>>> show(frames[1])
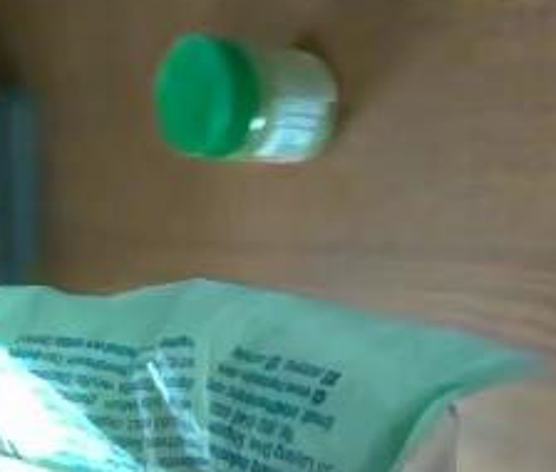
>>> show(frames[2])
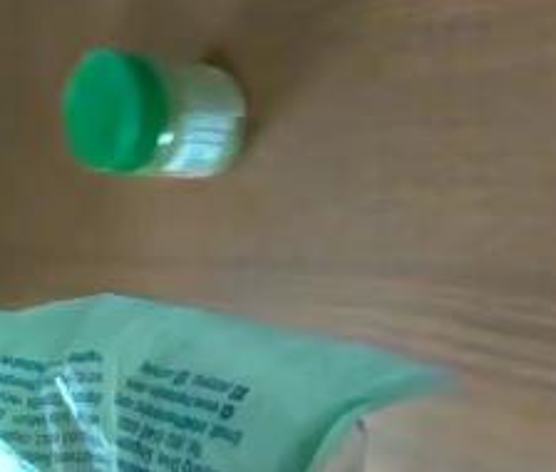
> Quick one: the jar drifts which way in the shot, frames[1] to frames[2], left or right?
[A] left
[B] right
[A]
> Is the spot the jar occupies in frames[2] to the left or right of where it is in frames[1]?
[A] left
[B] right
[A]
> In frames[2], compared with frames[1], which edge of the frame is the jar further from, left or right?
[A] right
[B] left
[A]
